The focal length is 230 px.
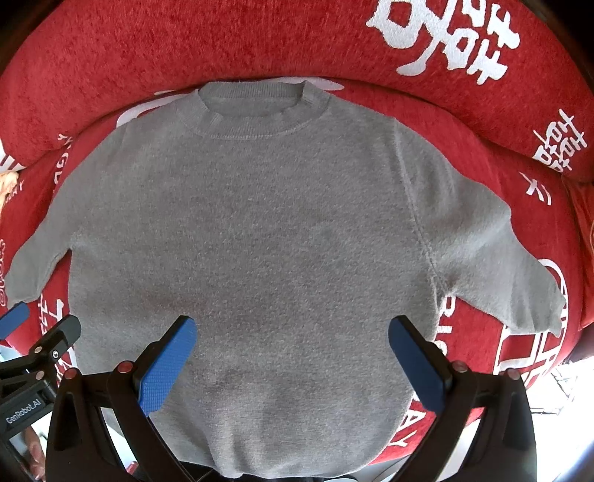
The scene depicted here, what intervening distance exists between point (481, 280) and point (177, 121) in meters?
0.39

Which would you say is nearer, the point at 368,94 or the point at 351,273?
the point at 351,273

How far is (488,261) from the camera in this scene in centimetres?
19.4

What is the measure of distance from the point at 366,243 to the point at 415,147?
132mm

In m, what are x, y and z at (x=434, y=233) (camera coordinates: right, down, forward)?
(0.139, -0.018, 0.191)

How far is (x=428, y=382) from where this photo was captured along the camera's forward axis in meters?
0.06

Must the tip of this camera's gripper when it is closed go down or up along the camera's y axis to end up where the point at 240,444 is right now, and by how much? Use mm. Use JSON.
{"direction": "down", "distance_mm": 133}

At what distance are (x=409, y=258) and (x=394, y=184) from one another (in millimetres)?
72

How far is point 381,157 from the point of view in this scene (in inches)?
7.97

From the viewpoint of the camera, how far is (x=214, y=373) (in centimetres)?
14.7

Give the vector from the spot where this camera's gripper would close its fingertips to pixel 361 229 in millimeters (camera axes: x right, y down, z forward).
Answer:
(58, -55, 57)

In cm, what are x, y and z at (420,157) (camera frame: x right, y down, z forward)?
(13.9, -10.3, 20.4)

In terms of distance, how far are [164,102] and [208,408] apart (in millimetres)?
384

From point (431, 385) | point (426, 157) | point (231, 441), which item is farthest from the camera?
point (426, 157)

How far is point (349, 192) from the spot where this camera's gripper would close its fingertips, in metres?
0.12

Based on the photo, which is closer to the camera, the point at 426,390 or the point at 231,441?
the point at 426,390

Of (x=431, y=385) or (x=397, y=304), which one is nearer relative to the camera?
(x=431, y=385)

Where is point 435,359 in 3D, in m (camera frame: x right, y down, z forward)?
(0.054, 0.041, 0.067)

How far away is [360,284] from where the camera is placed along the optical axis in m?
0.18

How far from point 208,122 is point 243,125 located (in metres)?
0.04

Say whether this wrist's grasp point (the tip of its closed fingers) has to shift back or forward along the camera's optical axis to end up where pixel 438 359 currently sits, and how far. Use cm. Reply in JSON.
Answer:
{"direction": "back", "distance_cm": 6.3}

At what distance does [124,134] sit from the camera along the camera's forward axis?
0.21m

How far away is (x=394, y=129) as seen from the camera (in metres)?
0.21

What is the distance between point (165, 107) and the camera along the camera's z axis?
0.22m

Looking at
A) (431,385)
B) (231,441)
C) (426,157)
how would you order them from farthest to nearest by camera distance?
(426,157), (231,441), (431,385)

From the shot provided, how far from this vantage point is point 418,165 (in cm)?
20.2

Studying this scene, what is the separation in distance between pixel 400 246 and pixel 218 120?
22.0cm
